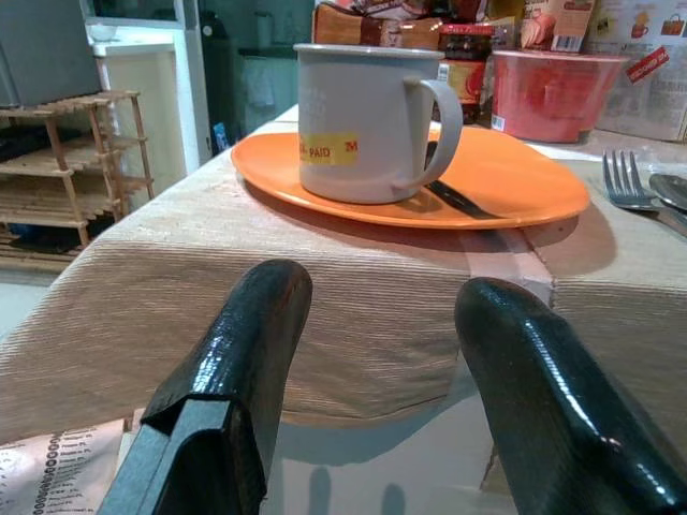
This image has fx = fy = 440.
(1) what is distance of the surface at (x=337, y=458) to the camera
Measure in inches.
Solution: 12.1in
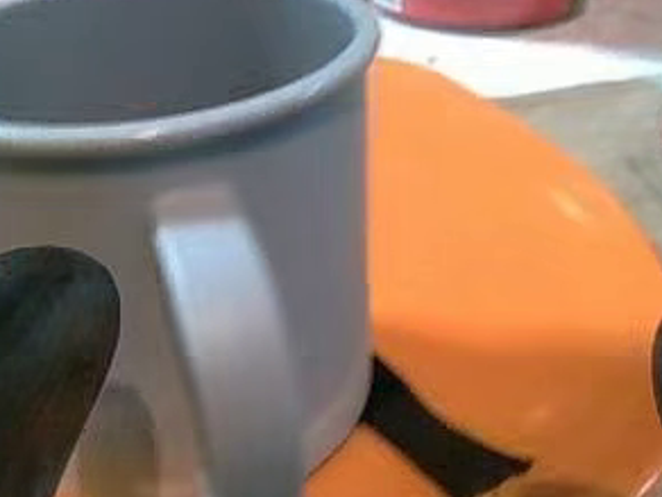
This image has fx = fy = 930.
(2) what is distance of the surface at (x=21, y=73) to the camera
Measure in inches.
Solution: 7.1in
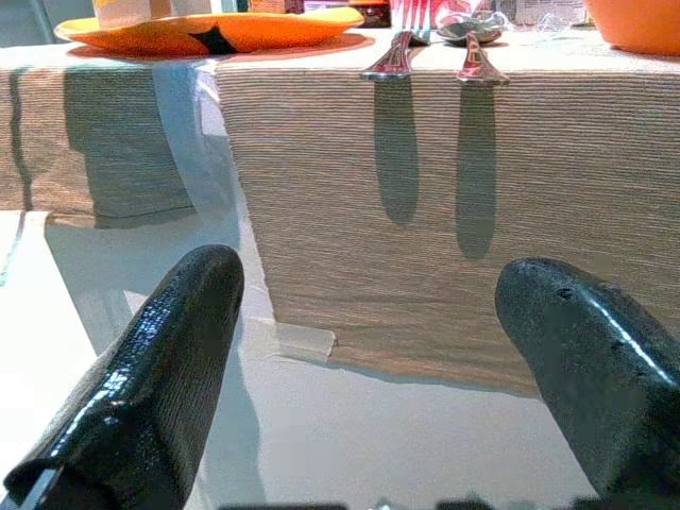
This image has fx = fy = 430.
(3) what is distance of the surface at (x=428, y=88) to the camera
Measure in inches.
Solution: 7.8in
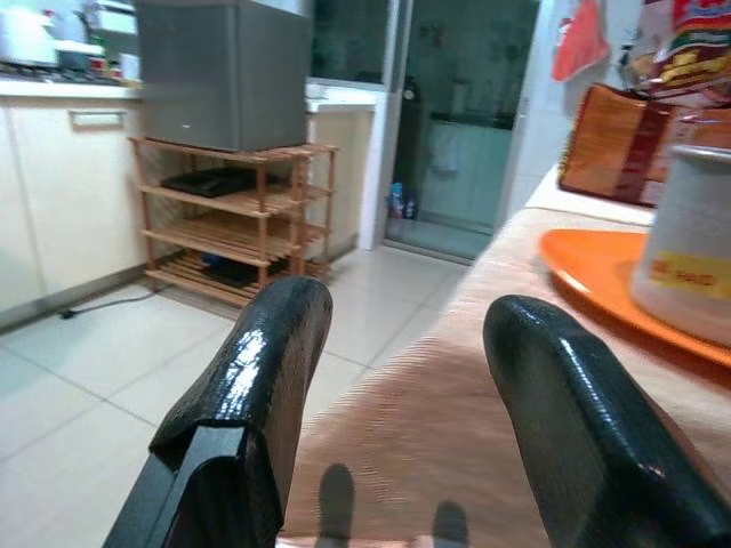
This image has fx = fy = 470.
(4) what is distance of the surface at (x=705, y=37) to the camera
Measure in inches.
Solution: 18.6in
